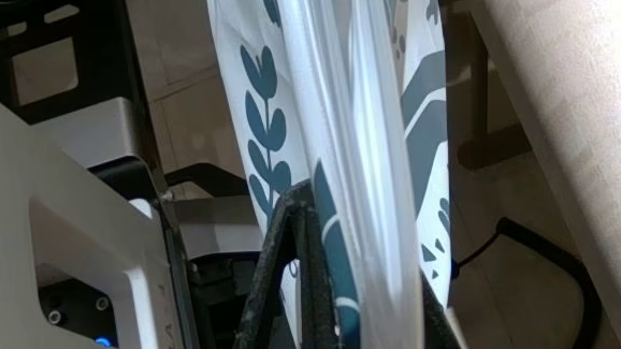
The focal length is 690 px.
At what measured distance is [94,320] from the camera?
48.9 centimetres

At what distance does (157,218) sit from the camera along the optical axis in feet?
1.675

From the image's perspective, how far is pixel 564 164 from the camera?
28.7cm

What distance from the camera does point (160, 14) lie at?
1375 millimetres

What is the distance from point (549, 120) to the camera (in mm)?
291

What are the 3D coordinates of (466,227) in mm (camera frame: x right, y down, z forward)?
(236, 81, 1060)

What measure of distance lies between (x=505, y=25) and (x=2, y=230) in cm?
23.2

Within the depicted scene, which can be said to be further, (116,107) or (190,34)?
(190,34)

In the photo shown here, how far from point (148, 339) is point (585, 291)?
2.384 ft

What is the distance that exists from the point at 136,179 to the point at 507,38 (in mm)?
311

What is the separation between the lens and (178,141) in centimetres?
125.2

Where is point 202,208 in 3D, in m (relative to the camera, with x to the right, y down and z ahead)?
(-0.139, 0.044, 0.875)

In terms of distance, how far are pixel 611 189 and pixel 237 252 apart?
2.016 feet

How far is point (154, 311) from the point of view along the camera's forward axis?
44.2 cm

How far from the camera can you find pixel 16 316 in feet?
0.876
